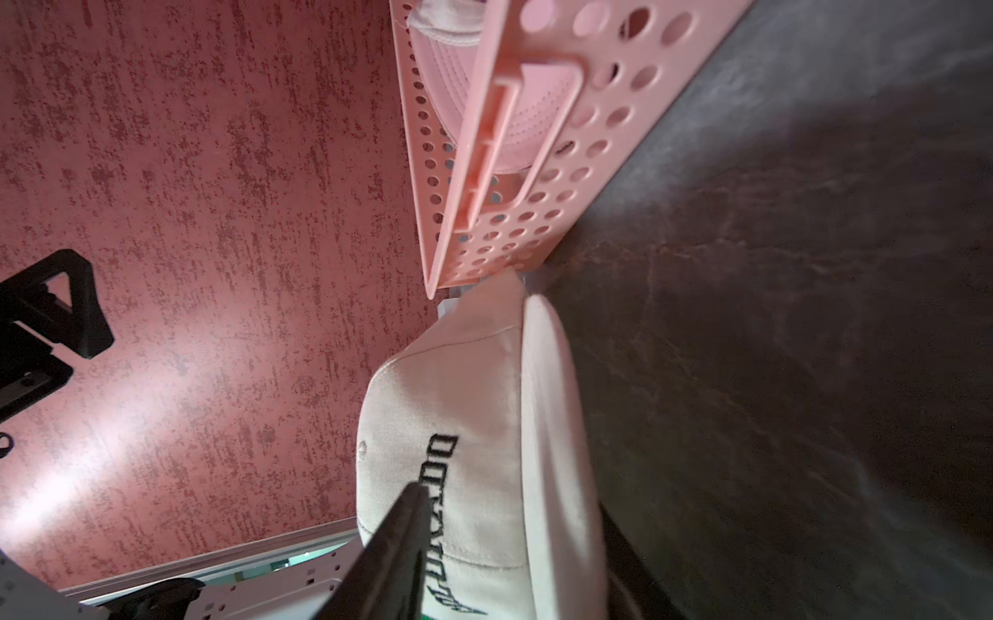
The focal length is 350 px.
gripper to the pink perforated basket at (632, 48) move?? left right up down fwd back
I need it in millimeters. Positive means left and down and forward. [-40, -105, 60]
